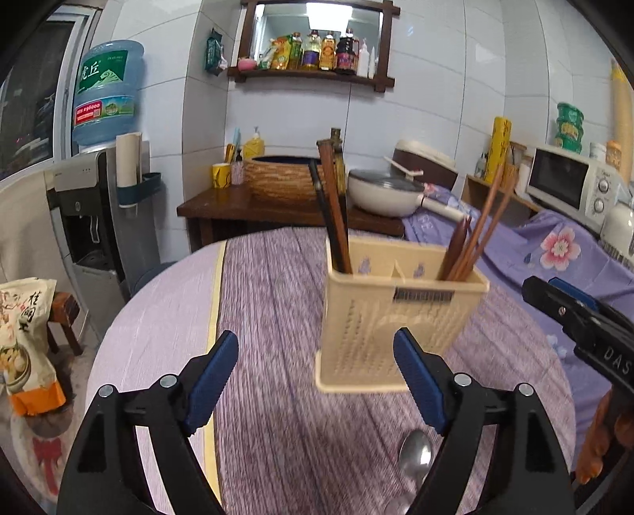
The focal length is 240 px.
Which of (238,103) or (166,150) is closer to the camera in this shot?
(166,150)

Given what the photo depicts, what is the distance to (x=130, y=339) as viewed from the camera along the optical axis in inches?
10.09

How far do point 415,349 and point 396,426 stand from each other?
183 millimetres

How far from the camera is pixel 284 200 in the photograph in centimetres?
79.4

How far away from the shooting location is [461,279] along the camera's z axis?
20.8cm

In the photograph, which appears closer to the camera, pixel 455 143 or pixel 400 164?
pixel 400 164

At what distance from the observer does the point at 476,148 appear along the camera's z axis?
3.288 ft

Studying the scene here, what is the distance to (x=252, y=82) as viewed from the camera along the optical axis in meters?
0.892

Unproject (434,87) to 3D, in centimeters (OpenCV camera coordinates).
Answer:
(58.8, -89.6, 86.3)

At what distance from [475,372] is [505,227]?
69.0cm

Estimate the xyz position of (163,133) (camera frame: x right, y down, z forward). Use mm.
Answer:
(-560, -487, 660)

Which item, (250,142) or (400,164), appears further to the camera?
(250,142)

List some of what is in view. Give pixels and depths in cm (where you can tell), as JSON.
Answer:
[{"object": "round table", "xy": [274, 301], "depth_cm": 37.2}, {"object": "wooden wall shelf", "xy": [313, 73], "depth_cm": 81.1}, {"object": "lidded pan", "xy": [386, 190], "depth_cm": 72.4}, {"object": "water dispenser", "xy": [85, 214]}, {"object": "rice cooker", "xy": [426, 163], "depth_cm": 85.2}]

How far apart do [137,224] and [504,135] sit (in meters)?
1.647

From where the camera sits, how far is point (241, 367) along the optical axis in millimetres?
261

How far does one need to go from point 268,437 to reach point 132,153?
0.781 m

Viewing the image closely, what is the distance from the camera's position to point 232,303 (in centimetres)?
35.7

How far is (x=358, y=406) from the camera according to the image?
0.756 ft
